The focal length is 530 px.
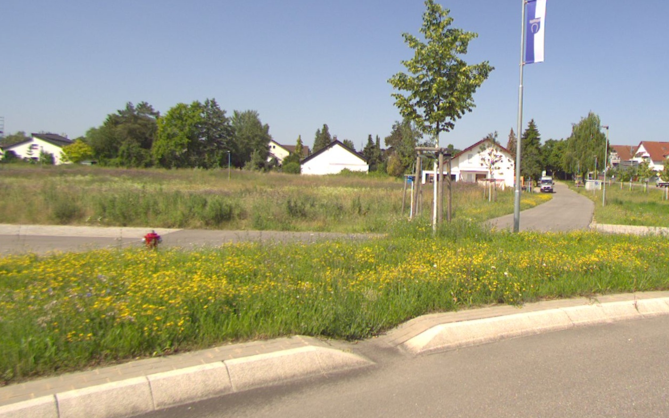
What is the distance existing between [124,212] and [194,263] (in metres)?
14.0

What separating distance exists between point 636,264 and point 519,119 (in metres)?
6.40

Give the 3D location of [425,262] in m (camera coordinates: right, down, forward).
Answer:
(1.28, 0.72, 7.33)

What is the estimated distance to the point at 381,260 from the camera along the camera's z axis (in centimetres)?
761

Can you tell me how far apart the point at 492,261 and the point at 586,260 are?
1.31m

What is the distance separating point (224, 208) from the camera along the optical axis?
18.4 metres

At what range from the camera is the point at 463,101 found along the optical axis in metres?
9.39

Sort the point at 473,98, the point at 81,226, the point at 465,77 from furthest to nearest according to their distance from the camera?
the point at 81,226 → the point at 473,98 → the point at 465,77

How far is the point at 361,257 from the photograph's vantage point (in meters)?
7.43

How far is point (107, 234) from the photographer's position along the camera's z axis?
16.8 metres

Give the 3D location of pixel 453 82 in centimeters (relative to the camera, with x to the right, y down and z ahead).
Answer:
(227, -232, 978)

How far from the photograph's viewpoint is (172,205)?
69.2 ft

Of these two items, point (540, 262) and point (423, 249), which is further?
point (423, 249)

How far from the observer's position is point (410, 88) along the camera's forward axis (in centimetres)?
992

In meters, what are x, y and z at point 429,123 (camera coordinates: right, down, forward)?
(1.80, -1.55, 9.75)

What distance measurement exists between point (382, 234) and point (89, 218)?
13.5 meters

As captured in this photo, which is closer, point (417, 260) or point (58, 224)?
point (417, 260)

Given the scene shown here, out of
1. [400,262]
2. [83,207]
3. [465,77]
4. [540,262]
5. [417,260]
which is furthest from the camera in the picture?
[83,207]

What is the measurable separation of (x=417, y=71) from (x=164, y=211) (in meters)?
12.4

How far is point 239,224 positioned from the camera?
18208mm

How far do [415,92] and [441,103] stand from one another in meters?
0.63

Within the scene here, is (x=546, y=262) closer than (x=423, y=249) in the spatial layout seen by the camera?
Yes

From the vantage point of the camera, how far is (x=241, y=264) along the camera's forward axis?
20.9 feet
